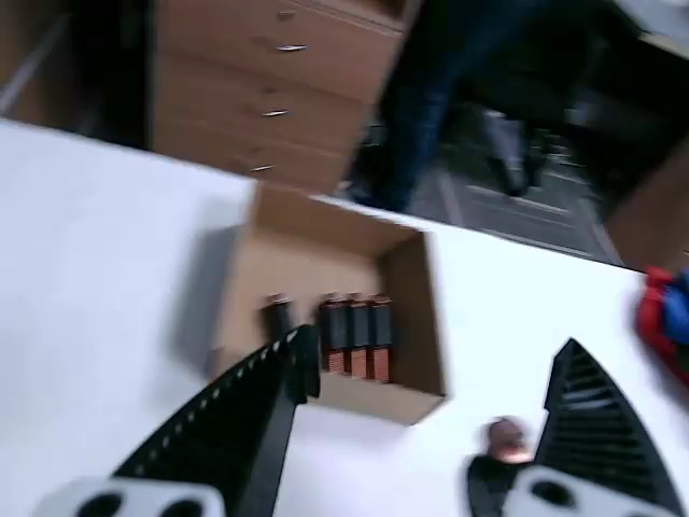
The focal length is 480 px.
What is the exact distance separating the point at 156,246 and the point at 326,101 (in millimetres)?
1025

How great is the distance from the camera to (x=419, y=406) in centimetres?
33.2

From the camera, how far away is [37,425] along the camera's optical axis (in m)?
0.27

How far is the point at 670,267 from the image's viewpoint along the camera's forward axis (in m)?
1.74

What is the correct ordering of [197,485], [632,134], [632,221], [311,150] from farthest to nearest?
[632,134]
[632,221]
[311,150]
[197,485]

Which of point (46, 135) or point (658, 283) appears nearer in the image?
point (46, 135)

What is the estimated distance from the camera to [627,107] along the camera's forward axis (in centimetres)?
228.2

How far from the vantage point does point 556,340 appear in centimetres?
45.4

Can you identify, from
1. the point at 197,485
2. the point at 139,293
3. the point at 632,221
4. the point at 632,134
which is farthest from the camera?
the point at 632,134

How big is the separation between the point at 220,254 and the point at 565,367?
325 millimetres

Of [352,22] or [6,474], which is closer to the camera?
[6,474]

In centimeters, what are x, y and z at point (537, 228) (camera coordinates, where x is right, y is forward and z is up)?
(75.1, 188.5, 11.3)

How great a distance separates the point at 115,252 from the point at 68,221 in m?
0.04

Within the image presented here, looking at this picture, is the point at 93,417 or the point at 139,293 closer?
the point at 93,417

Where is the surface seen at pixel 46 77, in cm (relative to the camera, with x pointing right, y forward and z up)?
(-80.2, 131.5, 48.9)

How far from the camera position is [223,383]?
10.5 cm

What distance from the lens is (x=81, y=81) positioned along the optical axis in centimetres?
156.9

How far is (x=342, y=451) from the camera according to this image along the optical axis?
1.050ft

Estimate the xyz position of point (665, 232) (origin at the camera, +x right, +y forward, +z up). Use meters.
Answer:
(1.182, 1.789, 0.095)

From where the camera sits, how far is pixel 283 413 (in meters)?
0.11

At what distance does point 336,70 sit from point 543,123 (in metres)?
0.85

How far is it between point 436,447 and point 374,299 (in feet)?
0.40

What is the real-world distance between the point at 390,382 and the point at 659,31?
6.320 ft
